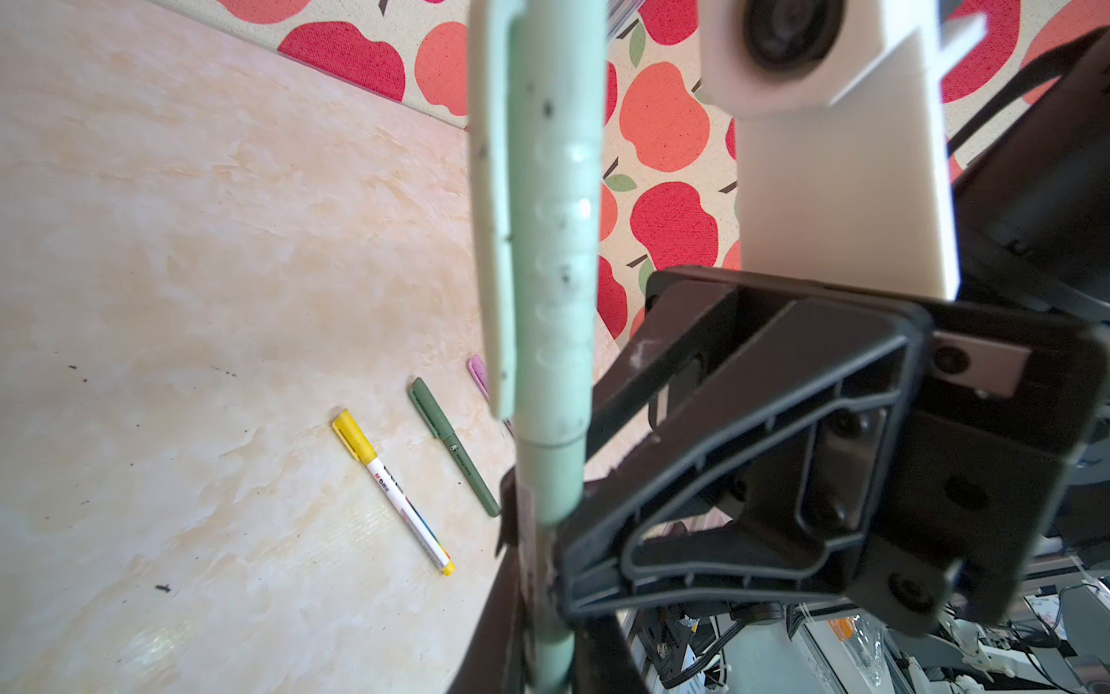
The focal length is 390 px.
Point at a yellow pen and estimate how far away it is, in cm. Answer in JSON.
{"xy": [344, 425], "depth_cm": 29.0}
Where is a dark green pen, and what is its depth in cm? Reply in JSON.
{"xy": [422, 398], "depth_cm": 35.2}
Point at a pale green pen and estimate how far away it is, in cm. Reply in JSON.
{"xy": [537, 41], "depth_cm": 4.1}
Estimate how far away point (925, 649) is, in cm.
100.3
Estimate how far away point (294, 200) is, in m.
0.368
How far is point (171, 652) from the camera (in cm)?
18.8
